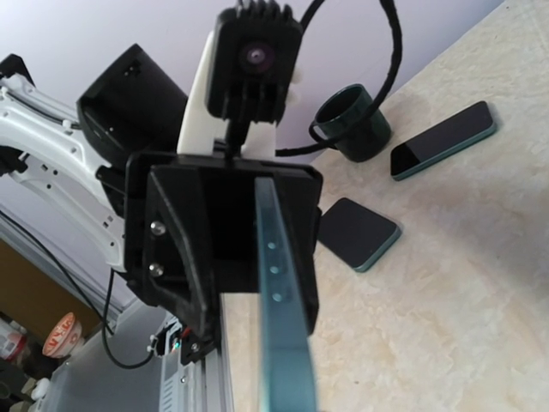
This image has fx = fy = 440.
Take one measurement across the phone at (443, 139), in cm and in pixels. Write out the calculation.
Physical size: about 14.4 cm
Edge pixels: (390, 166), (491, 115)
Apparent size = sqrt((491 - 390)^2 + (166 - 115)^2) = 113 px
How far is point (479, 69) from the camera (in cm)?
59.3
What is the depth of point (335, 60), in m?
0.73
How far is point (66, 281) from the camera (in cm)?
82.7
